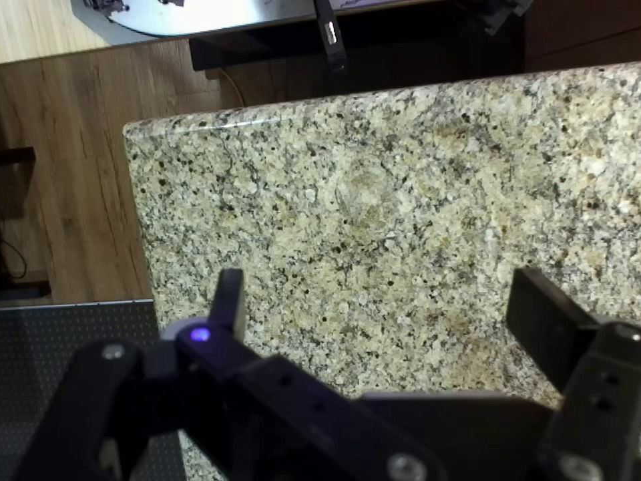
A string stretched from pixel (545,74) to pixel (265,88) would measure 3.3 ft.
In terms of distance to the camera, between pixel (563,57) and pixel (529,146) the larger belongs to pixel (563,57).
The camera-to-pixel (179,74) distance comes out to 4.3 ft.
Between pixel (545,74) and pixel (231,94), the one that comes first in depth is pixel (545,74).
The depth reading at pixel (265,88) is 4.3 ft.
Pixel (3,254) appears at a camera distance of 4.9 ft.
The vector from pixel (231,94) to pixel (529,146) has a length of 3.4 ft.
